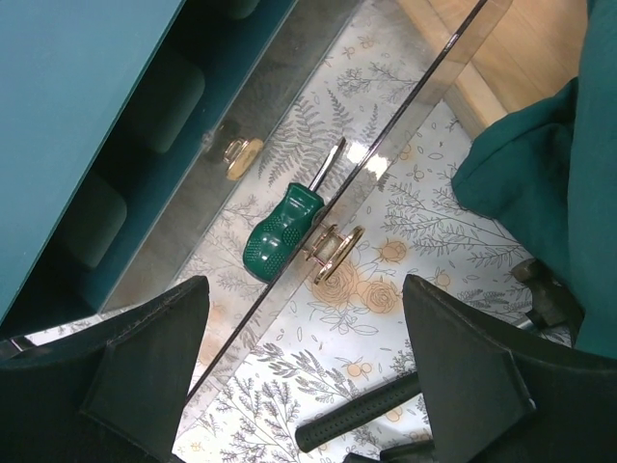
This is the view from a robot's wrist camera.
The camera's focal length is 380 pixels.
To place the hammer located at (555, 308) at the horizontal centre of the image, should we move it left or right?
Left.
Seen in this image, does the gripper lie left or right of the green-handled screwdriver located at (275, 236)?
Right.
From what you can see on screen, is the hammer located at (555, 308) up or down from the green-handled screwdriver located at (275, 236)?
Down.
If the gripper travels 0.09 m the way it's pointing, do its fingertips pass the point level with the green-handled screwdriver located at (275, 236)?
Yes.
